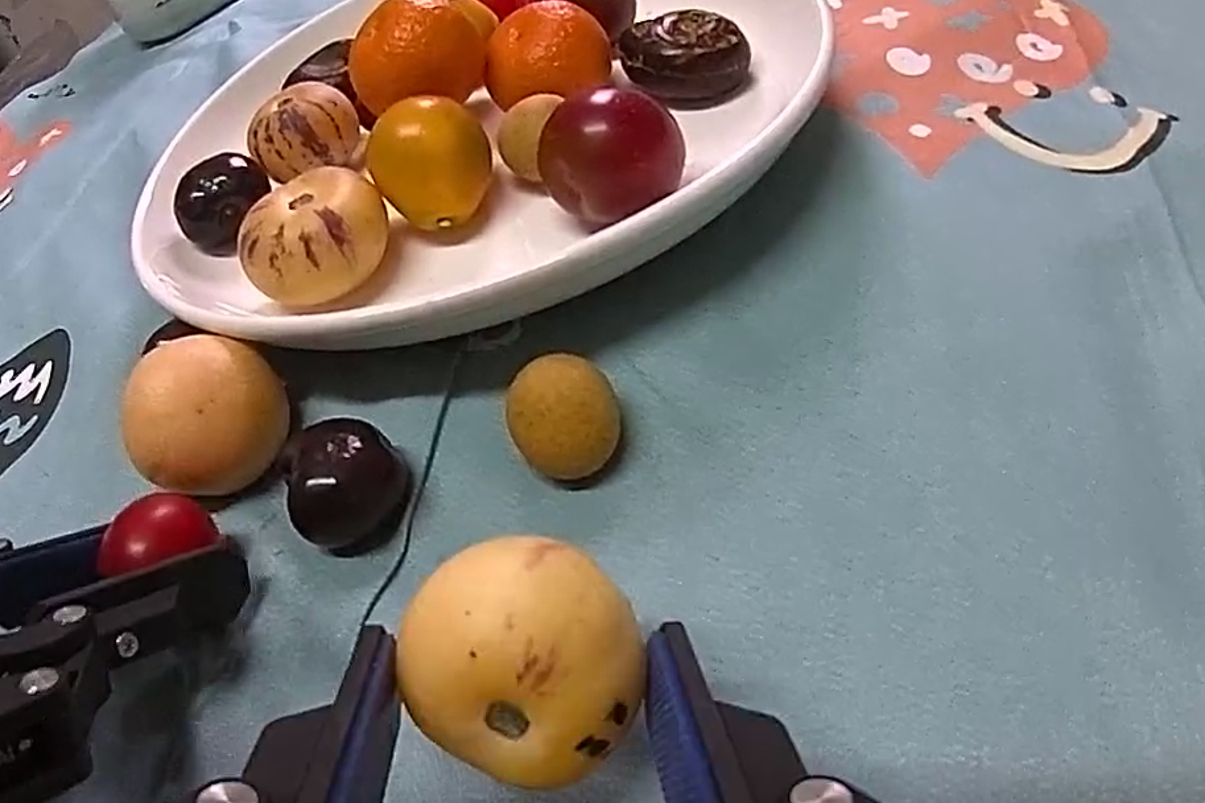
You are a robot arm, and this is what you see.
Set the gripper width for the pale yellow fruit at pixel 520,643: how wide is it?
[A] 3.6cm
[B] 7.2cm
[A]

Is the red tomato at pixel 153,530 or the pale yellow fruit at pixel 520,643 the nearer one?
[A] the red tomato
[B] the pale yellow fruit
[B]

